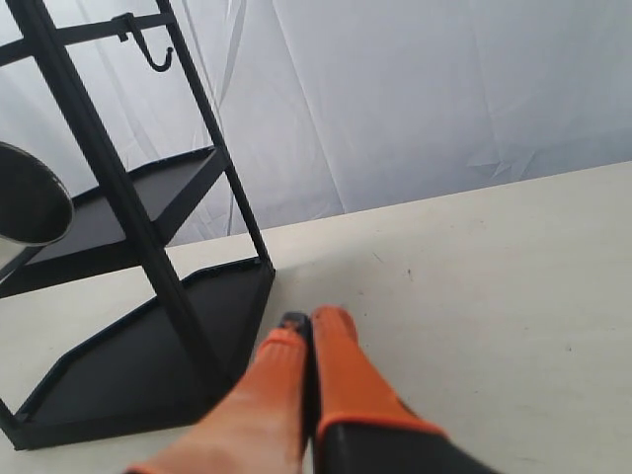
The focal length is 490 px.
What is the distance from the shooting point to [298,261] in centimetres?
62.2

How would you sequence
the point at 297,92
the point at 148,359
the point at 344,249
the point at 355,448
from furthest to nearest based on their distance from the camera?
the point at 297,92
the point at 344,249
the point at 148,359
the point at 355,448

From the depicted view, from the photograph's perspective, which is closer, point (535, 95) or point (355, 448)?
point (355, 448)

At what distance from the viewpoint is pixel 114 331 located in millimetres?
574

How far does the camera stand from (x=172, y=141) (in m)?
0.83

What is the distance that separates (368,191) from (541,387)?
1.549 feet

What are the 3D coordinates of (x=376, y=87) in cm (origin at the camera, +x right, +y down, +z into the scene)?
(9.1, -19.0, 71.3)

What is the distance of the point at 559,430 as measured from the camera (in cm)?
31.4

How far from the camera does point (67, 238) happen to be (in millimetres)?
399

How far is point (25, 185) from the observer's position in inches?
13.65

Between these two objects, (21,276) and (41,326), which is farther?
(41,326)

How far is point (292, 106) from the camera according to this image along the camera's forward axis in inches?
29.53

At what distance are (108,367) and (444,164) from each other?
1.735 feet

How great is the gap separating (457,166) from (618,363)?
1.423 feet

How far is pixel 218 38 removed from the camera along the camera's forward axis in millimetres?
728

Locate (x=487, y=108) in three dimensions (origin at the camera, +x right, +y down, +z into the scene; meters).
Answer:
(0.245, -0.155, 0.695)

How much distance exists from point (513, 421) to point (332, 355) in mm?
293
